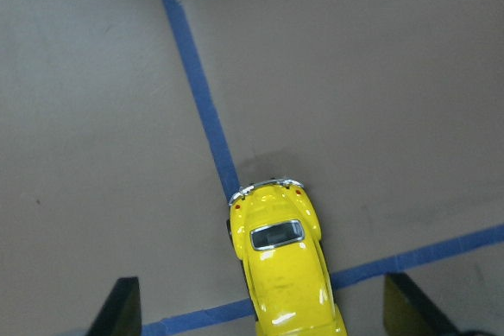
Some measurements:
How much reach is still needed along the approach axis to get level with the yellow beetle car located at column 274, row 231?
4.2 cm
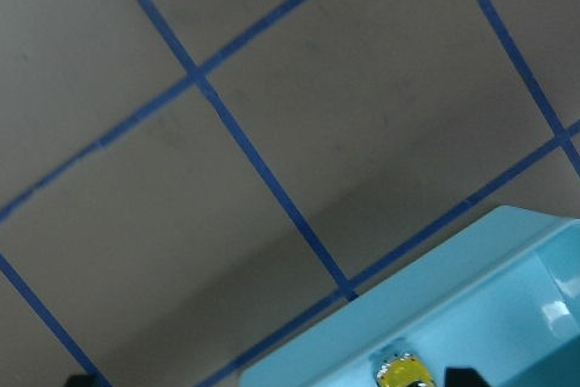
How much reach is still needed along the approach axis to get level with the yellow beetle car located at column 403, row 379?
34.3 cm
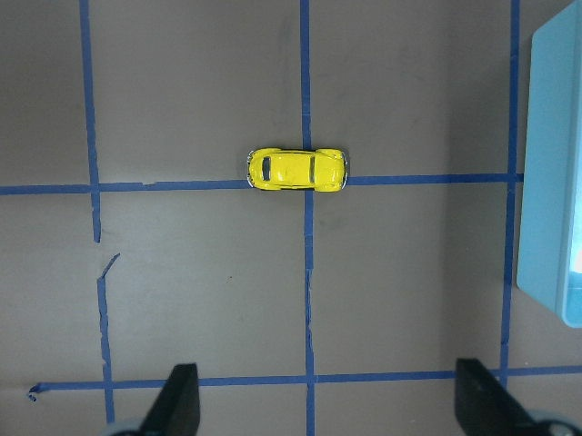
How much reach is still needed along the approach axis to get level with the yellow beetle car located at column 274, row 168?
30.5 cm
